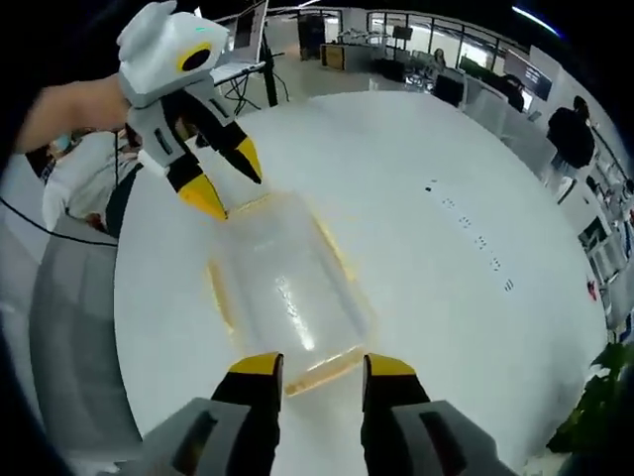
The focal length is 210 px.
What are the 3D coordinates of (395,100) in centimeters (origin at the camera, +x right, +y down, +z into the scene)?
(26.7, -52.0, 53.5)

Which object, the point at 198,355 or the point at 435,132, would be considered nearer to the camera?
the point at 198,355

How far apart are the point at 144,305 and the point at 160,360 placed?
9.0cm

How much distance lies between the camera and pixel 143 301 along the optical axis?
229mm

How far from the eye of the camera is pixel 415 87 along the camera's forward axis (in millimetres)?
2823

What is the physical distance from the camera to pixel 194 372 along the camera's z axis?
0.188 meters

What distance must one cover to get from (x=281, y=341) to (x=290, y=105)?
0.607 metres

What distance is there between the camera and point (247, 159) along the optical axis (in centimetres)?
17.8

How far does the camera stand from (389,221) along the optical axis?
0.917 ft

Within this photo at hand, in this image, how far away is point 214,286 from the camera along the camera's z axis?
0.242 m

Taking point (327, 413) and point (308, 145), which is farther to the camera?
point (308, 145)

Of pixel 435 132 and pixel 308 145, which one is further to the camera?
pixel 435 132

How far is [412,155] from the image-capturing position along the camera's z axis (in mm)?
362

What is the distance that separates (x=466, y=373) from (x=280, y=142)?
50.5cm

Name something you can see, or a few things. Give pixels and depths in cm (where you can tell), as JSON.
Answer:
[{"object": "container", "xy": [287, 288], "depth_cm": 23.8}, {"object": "grey chair", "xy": [64, 327]}]

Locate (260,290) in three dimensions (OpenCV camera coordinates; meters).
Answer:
(-0.067, 0.043, 0.238)

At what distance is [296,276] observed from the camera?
245 mm

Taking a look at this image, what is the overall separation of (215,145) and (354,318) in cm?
23.1
